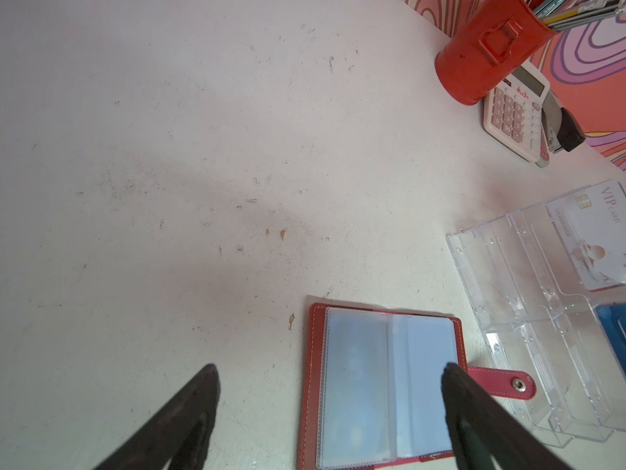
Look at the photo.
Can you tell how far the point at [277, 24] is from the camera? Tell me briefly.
Looks like 29 cm.
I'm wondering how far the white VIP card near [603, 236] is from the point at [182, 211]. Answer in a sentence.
They're about 37 cm apart.
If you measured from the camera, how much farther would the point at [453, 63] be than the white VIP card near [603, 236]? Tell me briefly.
12 cm.
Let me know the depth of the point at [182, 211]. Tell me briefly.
Looks like 20 cm.
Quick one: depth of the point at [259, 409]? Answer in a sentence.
It's about 18 cm away.
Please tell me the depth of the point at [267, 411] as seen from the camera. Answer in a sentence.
It's roughly 18 cm from the lens.
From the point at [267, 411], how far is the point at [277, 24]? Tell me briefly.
Approximately 34 cm.
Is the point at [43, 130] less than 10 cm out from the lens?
No.
